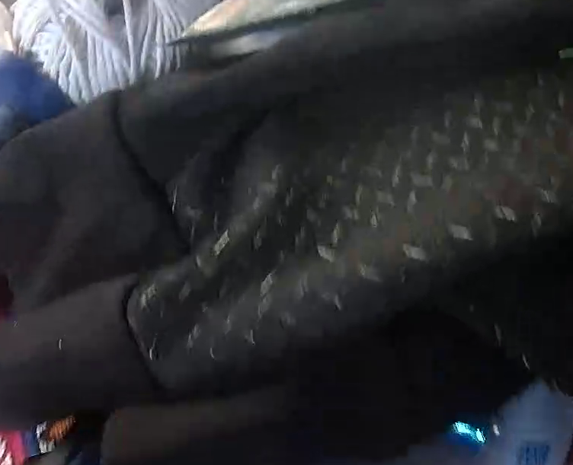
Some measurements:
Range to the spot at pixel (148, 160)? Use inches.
about 3.5 inches
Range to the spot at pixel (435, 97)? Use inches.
about 2.9 inches
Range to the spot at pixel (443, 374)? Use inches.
about 2.9 inches
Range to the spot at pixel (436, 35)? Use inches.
about 2.9 inches
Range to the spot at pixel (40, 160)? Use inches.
about 3.6 inches
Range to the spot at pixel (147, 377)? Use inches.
about 2.8 inches
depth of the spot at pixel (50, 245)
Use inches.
about 3.5 inches
